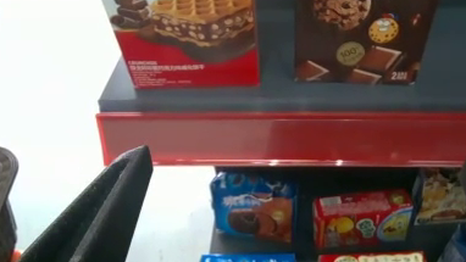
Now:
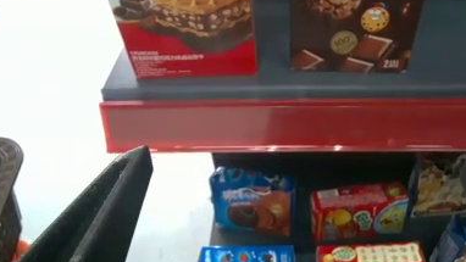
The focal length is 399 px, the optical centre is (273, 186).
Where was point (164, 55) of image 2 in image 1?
[163, 65]
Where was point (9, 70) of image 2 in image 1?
[10, 68]
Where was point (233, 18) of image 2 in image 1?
[235, 28]
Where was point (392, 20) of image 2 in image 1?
[401, 31]
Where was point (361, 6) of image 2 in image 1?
[369, 17]
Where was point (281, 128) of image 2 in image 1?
[283, 142]
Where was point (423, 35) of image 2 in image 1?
[432, 45]
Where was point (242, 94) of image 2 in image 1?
[244, 106]
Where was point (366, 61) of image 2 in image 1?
[373, 73]
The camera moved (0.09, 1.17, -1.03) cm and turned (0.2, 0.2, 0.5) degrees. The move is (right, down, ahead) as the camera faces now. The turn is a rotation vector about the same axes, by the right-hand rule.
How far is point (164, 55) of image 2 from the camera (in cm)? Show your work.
In image 1: (163, 65)
Lens distortion: small
With the camera's turn undone = (163, 65) rotated by (-0.2, -0.2, -0.5) degrees = (161, 67)
Parallax in y = 67 - 55 = 12 px
Pixels from centre = 67 - 186 = -119 px
Depth = (focal length · move down - pixels from centre · move ahead) / parallax = (399 · 1.17 - (-119) · (-1.03)) / 12 = (466.83 - 122.57) / 12 = 344.26 / 12 = 28.7 cm
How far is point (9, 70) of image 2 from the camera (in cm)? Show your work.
In image 1: (10, 68)
Lens distortion: small
With the camera's turn undone = (10, 68) rotated by (-0.2, -0.2, -0.5) degrees = (7, 72)
Parallax in x = 7 - 9 = -2 px, too small to triangulate
Depth by eye ≈ 194.7 cm
